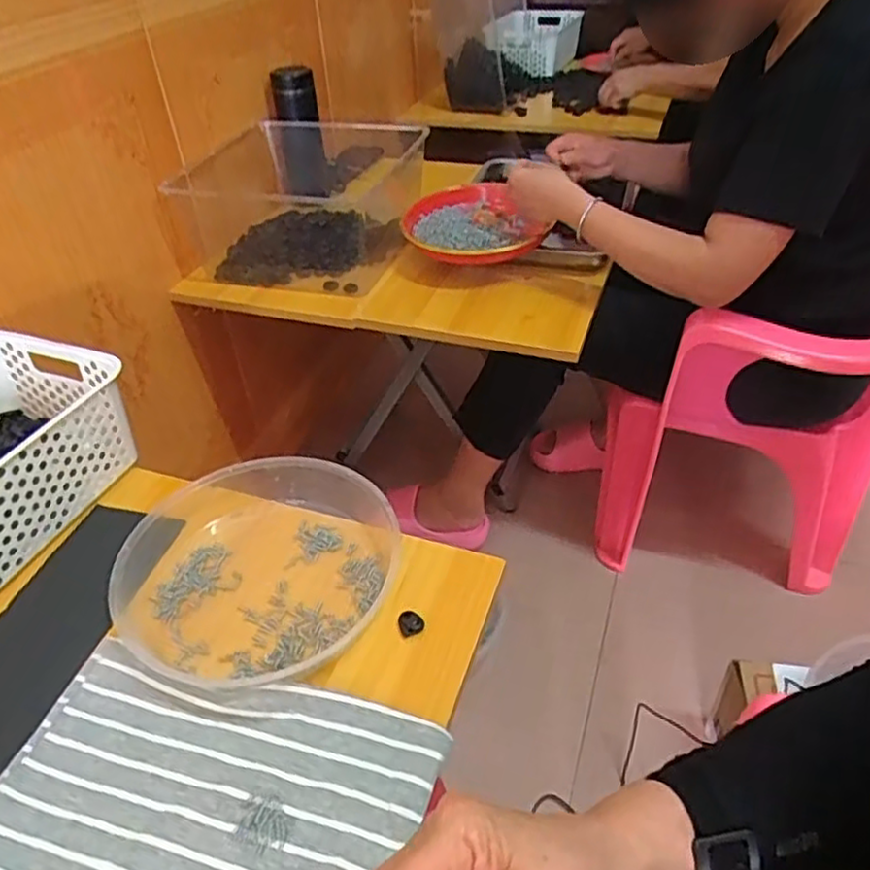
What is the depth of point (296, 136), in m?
1.117
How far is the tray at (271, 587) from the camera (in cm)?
57.8
